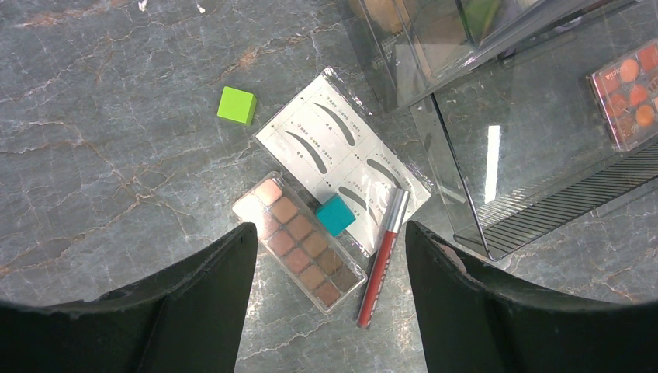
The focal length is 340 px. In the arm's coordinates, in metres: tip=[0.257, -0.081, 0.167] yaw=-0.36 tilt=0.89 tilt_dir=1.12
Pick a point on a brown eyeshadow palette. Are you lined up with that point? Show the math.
Brown eyeshadow palette: at (316, 260)
Spot straight below the gripper: (314, 209)
Gap right in the image: about 0.001 m
Gap up in the image: about -0.046 m
Image right, in the arm's axes = (cos(yaw), sin(yaw)) = (cos(-0.36), sin(-0.36)) = (0.936, -0.352)
Image up, in the arm's axes = (-sin(yaw), cos(yaw)) = (0.352, 0.936)
Move = gap right * image right + gap up * image up = 0.001 * (0.936, -0.352) + (-0.046) * (0.352, 0.936) = (-0.015, -0.043) m
Target = tip + move = (0.257, -0.081) + (-0.015, -0.043) = (0.242, -0.124) m
Length of the move = sqrt((-0.015)^2 + (-0.043)^2) = 0.046 m
Lined up (within 0.02 m)? 0.046 >= 0.02, so no
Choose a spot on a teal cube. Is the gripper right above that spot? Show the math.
Teal cube: at (334, 214)
Spot straight below the gripper: (314, 209)
Gap right in the image: about 0.016 m
Gap up in the image: about -0.003 m
Image right, in the arm's axes = (cos(yaw), sin(yaw)) = (cos(-0.36), sin(-0.36)) = (0.936, -0.352)
Image up, in the arm's axes = (-sin(yaw), cos(yaw)) = (0.352, 0.936)
Move = gap right * image right + gap up * image up = 0.016 * (0.936, -0.352) + (-0.003) * (0.352, 0.936) = (0.014, -0.008) m
Target = tip + move = (0.257, -0.081) + (0.014, -0.008) = (0.271, -0.089) m
Length of the move = sqrt(0.014^2 + (-0.008)^2) = 0.016 m
Lined up (within 0.02 m)? 0.016 < 0.02, so yes
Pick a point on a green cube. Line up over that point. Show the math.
Green cube: at (236, 109)
Spot straight below the gripper: (314, 209)
Gap right in the image: about -0.063 m
Gap up in the image: about 0.083 m
Image right, in the arm's axes = (cos(yaw), sin(yaw)) = (cos(-0.36), sin(-0.36)) = (0.936, -0.352)
Image up, in the arm's axes = (-sin(yaw), cos(yaw)) = (0.352, 0.936)
Move = gap right * image right + gap up * image up = -0.063 * (0.936, -0.352) + 0.083 * (0.352, 0.936) = (-0.030, 0.100) m
Target = tip + move = (0.257, -0.081) + (-0.030, 0.100) = (0.227, 0.019) m
Length of the move = sqrt((-0.030)^2 + 0.100^2) = 0.104 m
Already lined up (within 0.02 m)? 0.104 >= 0.02, so no
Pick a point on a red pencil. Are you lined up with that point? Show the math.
Red pencil: at (396, 209)
Spot straight below the gripper: (314, 209)
Gap right in the image: about 0.073 m
Gap up in the image: about -0.001 m
Image right, in the arm's axes = (cos(yaw), sin(yaw)) = (cos(-0.36), sin(-0.36)) = (0.936, -0.352)
Image up, in the arm's axes = (-sin(yaw), cos(yaw)) = (0.352, 0.936)
Move = gap right * image right + gap up * image up = 0.073 * (0.936, -0.352) + (-0.001) * (0.352, 0.936) = (0.068, -0.027) m
Target = tip + move = (0.257, -0.081) + (0.068, -0.027) = (0.325, -0.108) m
Length of the move = sqrt(0.068^2 + (-0.027)^2) = 0.073 m
Lined up (within 0.02 m)? 0.073 >= 0.02, so no
